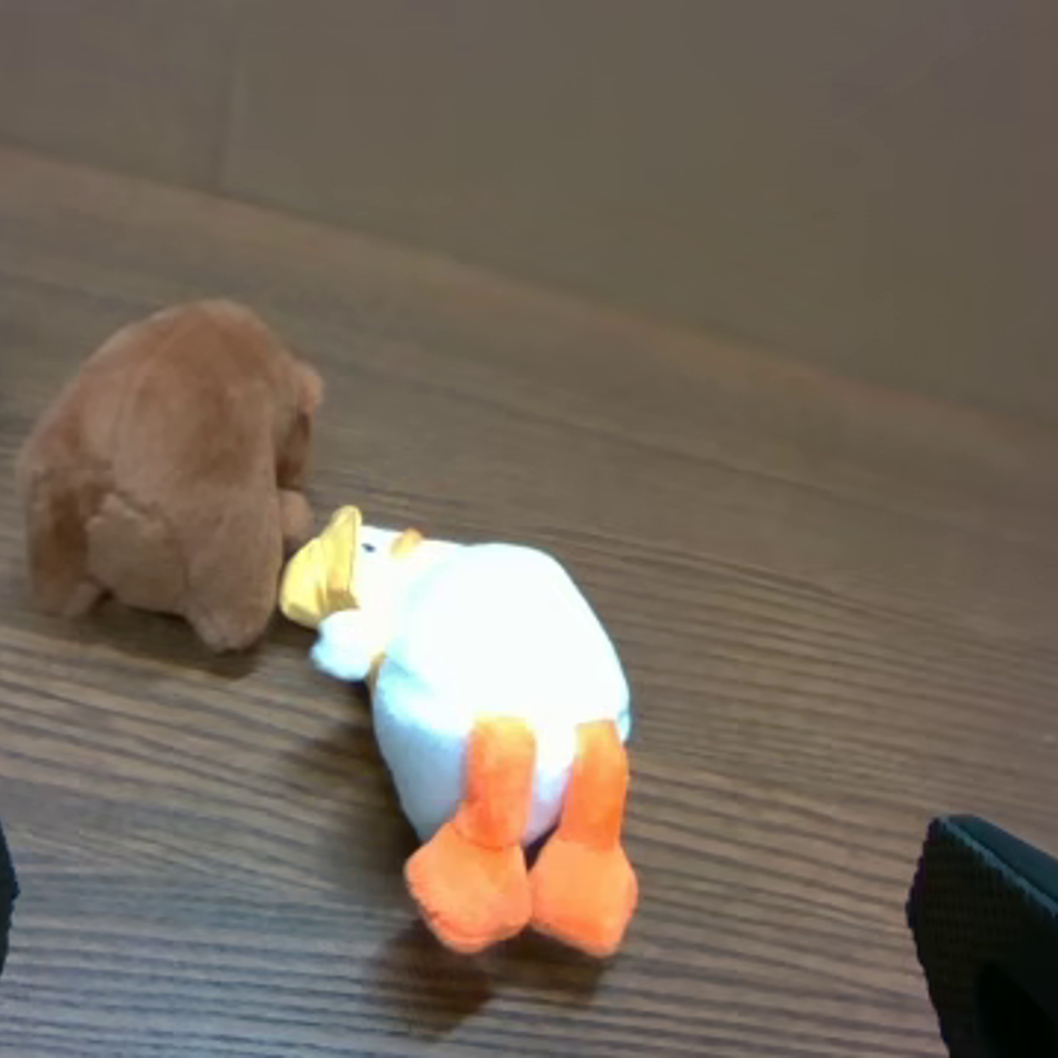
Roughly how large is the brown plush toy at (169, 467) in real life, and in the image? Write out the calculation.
Actual size ≈ 10.1 cm
Edges: (138, 607), (207, 300)
Apparent size = √((207 − 138)² + (607 − 300)²) = 315 px
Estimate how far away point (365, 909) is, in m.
0.262
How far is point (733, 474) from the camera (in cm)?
50.9
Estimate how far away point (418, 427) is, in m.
0.462
